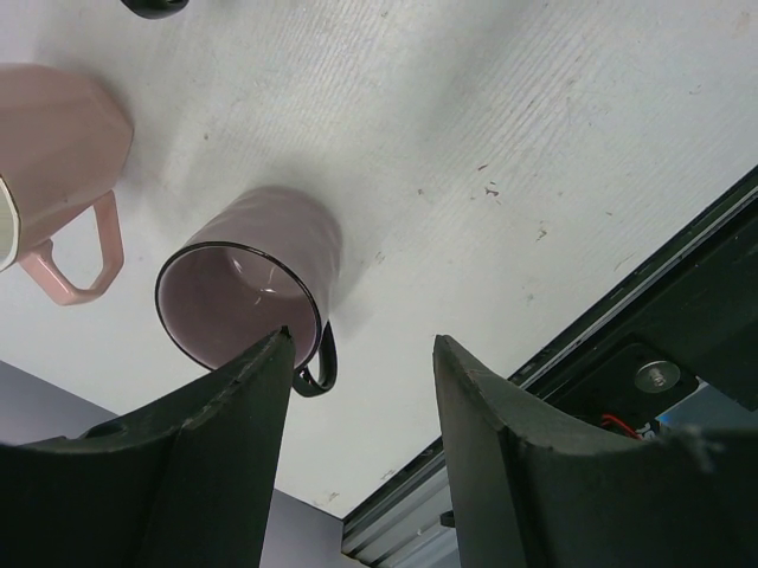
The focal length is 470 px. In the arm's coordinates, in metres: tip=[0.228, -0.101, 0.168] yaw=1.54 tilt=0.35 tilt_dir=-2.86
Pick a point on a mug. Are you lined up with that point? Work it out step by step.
Mug: at (64, 130)
Going straight down, the gripper lands at: (401, 183)
Error right in the picture: about -0.159 m
Error up in the picture: about 0.041 m
Picture right, in the arm's axes = (cos(yaw), sin(yaw)) = (cos(1.54), sin(1.54)) = (0.031, 1.000)
Picture up, in the arm's axes = (-sin(yaw), cos(yaw)) = (-1.000, 0.031)
Move = error right * picture right + error up * picture up = -0.159 * (0.031, 1.000) + 0.041 * (-1.000, 0.031) = (-0.046, -0.158) m
New position = tip + move = (0.228, -0.101) + (-0.046, -0.158) = (0.182, -0.259) m
Length of the move = sqrt((-0.046)^2 + (-0.158)^2) = 0.165 m
Lined up (within 0.02 m)? 0.165 >= 0.02, so no
